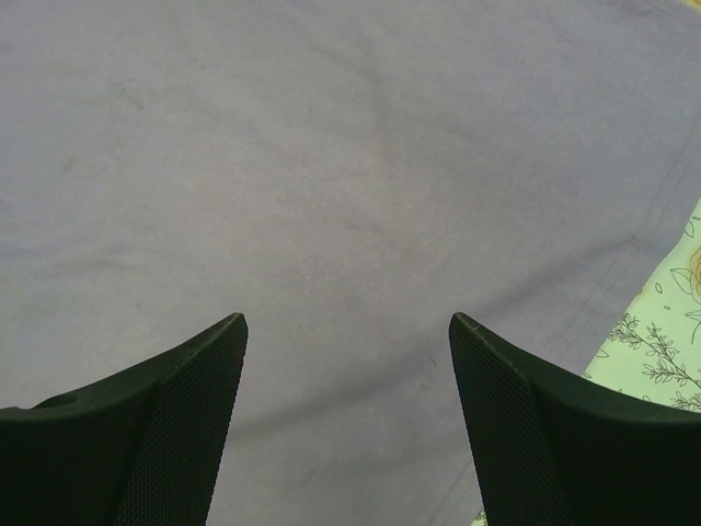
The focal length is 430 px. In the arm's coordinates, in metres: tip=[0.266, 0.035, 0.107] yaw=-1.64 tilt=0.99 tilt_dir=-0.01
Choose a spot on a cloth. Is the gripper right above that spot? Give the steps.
Cloth: pixel (346, 174)
Going straight down, the gripper lands at: (363, 320)
Offset right in the image ≈ -0.010 m
Offset up in the image ≈ 0.085 m
Image right, in the arm's axes = (cos(yaw), sin(yaw)) = (cos(-1.64), sin(-1.64)) = (-0.069, -0.998)
Image up, in the arm's axes = (-sin(yaw), cos(yaw)) = (0.998, -0.069)
Move = offset right × image right + offset up × image up = -0.010 × (-0.069, -0.998) + 0.085 × (0.998, -0.069) = (0.086, 0.004) m
Goal = tip + move = (0.266, 0.035) + (0.086, 0.004) = (0.352, 0.039) m
Length of the move = √(0.086² + 0.004²) = 0.086 m
Lined up (within 0.02 m)? 0.086 ≥ 0.02, so no
